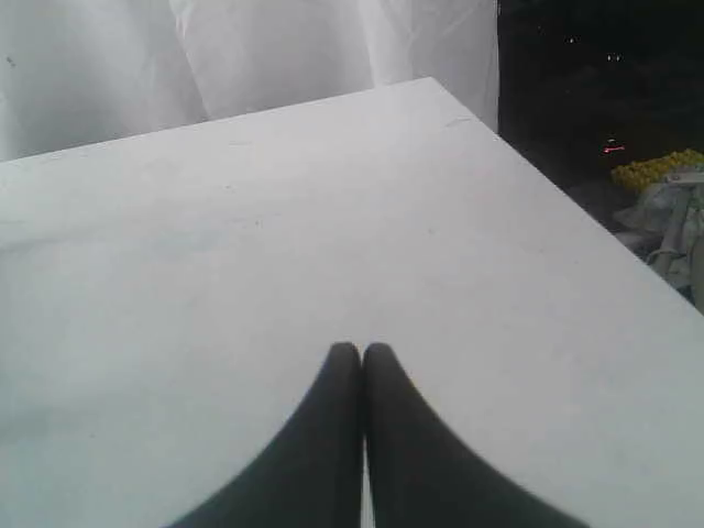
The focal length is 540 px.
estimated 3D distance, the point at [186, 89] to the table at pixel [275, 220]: 13.7 inches
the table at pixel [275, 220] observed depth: 20.3 inches
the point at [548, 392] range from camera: 12.9 inches
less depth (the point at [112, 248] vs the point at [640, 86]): the point at [112, 248]
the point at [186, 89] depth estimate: 29.9 inches
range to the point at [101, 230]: 20.8 inches
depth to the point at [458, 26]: 28.9 inches
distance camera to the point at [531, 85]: 55.0 inches
